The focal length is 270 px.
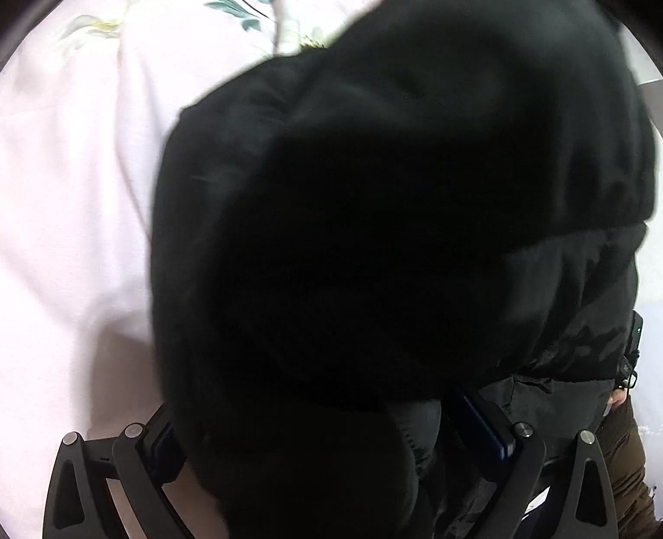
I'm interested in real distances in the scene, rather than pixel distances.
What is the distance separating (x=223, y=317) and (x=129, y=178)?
6.7 cm

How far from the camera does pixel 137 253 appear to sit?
75mm

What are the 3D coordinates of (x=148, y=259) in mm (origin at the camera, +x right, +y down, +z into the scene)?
(-63, -5, 77)

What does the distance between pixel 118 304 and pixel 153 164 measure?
53 mm

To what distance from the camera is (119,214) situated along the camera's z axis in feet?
0.238

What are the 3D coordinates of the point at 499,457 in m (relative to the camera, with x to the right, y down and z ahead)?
(0.048, 0.051, 0.049)

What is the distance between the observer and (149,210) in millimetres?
78

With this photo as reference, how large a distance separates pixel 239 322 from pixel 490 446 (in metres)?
0.082

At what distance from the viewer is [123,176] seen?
7.3 centimetres

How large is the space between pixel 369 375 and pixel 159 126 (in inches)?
4.64

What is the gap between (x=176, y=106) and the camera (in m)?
0.082

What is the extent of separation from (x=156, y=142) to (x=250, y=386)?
9.5cm

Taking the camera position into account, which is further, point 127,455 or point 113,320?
point 113,320

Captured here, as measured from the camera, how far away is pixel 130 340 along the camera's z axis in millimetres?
71

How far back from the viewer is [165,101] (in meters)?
0.080

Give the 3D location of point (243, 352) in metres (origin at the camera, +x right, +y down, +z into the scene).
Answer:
(-0.023, 0.021, 0.065)

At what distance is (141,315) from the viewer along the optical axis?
0.073 m

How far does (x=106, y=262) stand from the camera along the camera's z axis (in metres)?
0.069
